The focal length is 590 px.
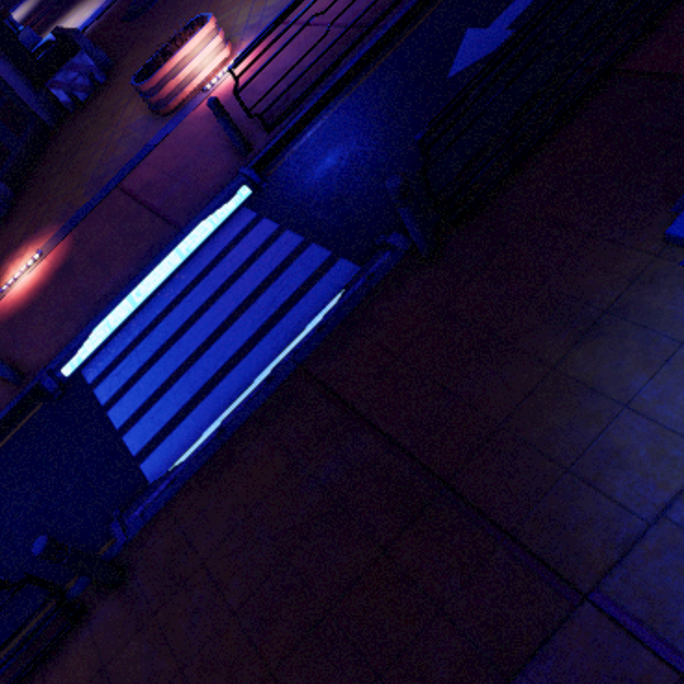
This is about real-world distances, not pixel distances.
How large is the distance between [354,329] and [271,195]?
3.92 m

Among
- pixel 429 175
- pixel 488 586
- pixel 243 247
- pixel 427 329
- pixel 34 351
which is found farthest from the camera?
pixel 34 351

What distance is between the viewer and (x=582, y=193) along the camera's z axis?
6.46 meters

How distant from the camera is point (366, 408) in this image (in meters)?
6.03

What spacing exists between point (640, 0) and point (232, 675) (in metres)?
8.38

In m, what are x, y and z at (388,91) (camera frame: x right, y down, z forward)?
(0.70, -3.94, 9.94)

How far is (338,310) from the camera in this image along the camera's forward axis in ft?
23.3

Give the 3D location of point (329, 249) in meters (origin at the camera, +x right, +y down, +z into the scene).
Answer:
(-0.20, -1.22, 8.22)

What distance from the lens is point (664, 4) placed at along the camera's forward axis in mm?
7583

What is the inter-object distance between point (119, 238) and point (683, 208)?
29.7 feet

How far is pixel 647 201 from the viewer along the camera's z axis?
602 cm

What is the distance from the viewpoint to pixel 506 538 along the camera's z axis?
463 centimetres

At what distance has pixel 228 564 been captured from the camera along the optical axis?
5630mm

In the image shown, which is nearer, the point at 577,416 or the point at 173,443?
the point at 577,416

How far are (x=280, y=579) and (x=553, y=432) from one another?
108 inches

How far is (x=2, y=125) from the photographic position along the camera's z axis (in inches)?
624

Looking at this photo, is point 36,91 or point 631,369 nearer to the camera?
point 631,369

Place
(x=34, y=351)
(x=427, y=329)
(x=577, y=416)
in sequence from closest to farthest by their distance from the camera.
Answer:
1. (x=577, y=416)
2. (x=427, y=329)
3. (x=34, y=351)

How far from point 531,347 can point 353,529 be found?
7.67 ft

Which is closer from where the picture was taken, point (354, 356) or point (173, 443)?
point (354, 356)

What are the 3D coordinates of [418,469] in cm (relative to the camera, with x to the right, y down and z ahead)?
(68, 118, 535)

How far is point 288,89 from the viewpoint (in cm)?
1052

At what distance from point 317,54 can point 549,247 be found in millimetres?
7360
